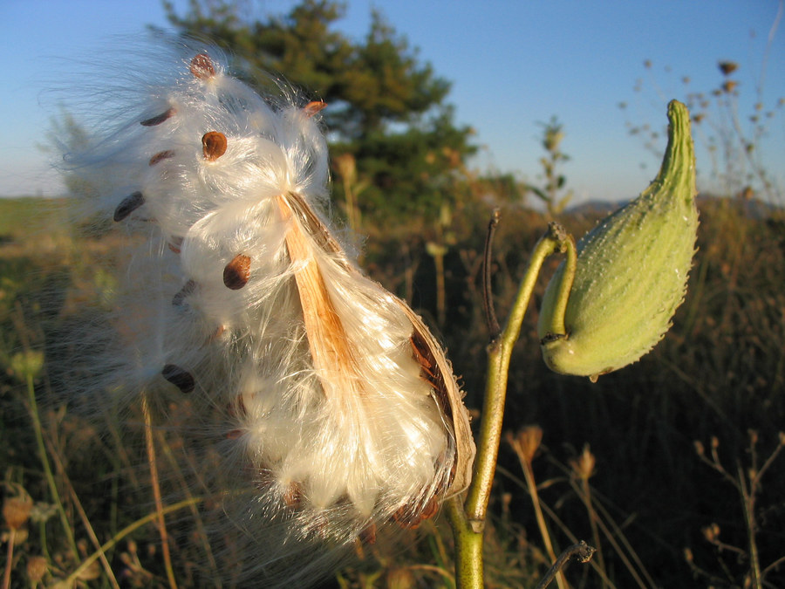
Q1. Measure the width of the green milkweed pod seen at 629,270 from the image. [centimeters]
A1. About 4 centimeters

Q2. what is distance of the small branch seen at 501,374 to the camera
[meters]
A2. About 0.24 meters

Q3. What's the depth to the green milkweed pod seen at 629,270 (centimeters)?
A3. About 25 centimeters

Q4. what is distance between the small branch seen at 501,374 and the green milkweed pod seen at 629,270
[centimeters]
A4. About 6 centimeters

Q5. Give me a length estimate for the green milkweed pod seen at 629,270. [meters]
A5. About 0.10 meters

